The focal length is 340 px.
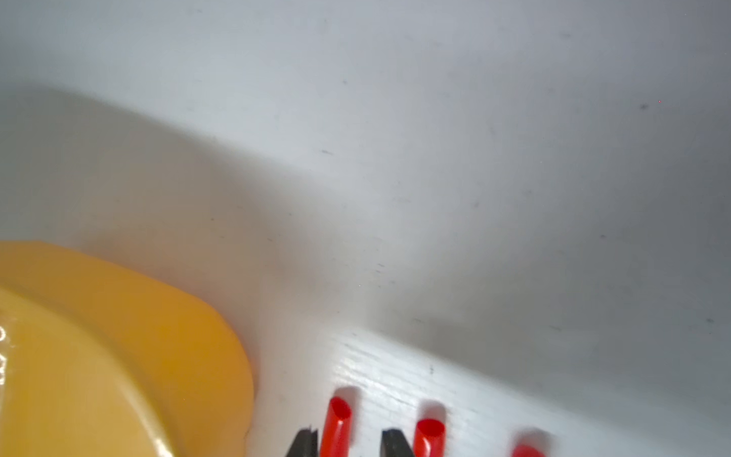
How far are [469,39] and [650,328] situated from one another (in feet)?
0.328

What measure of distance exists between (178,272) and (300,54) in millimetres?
97

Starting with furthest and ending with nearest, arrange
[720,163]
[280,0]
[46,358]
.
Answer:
[46,358] > [280,0] > [720,163]

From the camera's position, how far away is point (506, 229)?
0.116 m

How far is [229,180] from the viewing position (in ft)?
0.438

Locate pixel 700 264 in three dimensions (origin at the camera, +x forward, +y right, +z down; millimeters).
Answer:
(106, 97, 10)

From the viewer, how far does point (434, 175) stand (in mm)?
119

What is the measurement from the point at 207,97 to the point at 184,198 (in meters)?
0.039

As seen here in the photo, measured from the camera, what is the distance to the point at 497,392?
12.0cm

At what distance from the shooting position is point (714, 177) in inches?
4.11

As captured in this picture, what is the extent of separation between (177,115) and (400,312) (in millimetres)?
115

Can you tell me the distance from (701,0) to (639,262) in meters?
0.066

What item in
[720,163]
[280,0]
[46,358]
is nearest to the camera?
[720,163]

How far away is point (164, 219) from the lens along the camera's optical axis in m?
0.141

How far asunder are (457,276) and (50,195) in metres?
0.189

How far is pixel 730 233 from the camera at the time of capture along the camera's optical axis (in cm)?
10.5

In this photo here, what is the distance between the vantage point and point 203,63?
5.19 inches

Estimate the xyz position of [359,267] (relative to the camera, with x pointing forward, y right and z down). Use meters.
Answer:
(0.126, -0.003, 0.014)

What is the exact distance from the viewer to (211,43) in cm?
13.1

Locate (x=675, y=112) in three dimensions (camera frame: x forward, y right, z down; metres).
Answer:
(0.105, 0.086, -0.030)

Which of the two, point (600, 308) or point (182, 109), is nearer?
point (600, 308)

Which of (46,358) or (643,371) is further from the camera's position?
(46,358)

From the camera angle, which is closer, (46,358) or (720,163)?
(720,163)
